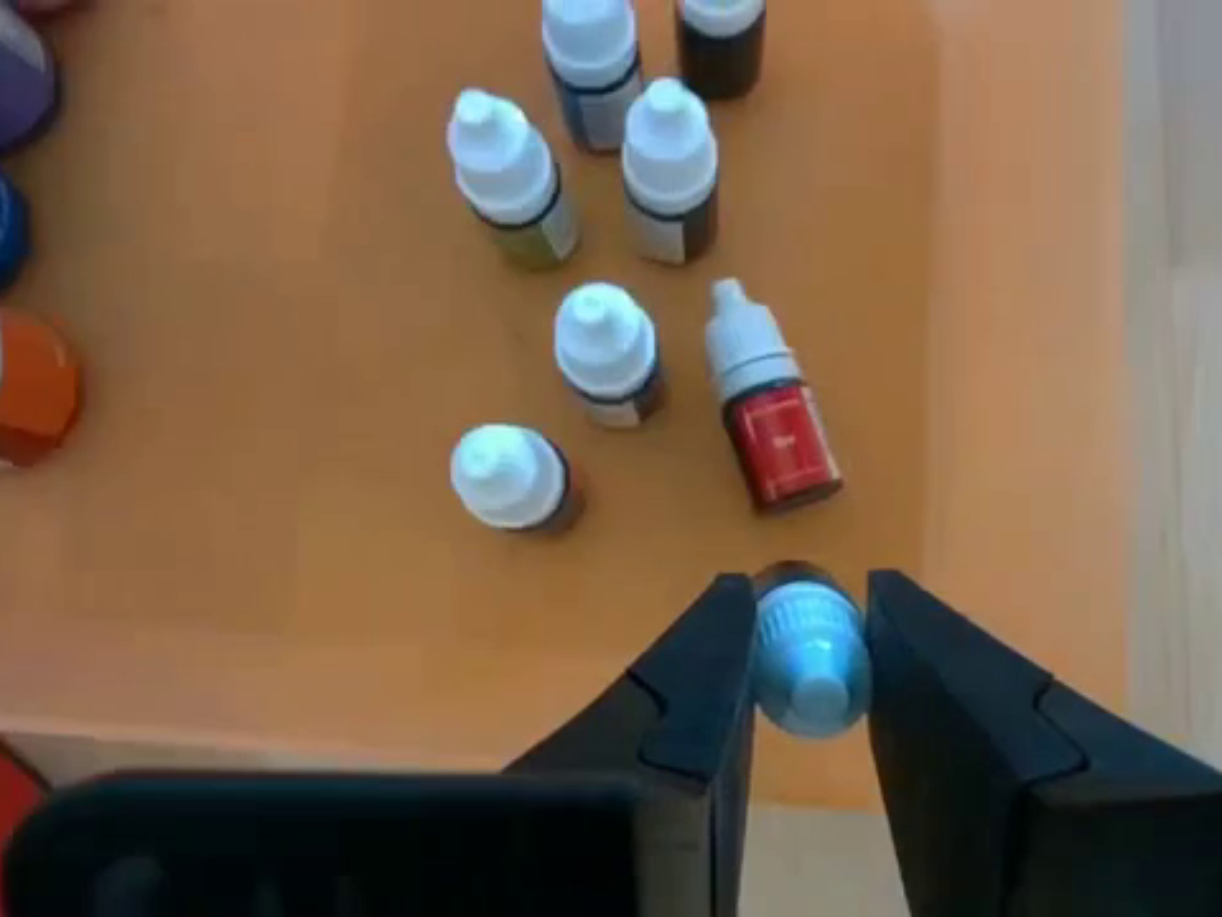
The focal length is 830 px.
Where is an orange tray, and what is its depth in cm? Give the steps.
Position in the image: (273, 536)
Opposite edges: (90, 384), (1123, 384)
Span in pixels = 1123 - 90 = 1033 px
Physical span ≈ 21.9 cm
Distance = focal length × physical span / span in pixels = 830 × 21.9 / 1033 = 17.6 cm
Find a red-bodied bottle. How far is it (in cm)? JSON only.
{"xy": [765, 403], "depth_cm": 15.5}
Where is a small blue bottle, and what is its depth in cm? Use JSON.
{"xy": [808, 655], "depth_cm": 8.9}
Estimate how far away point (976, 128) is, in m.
0.186
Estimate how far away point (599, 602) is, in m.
0.166
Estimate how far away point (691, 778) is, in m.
0.058
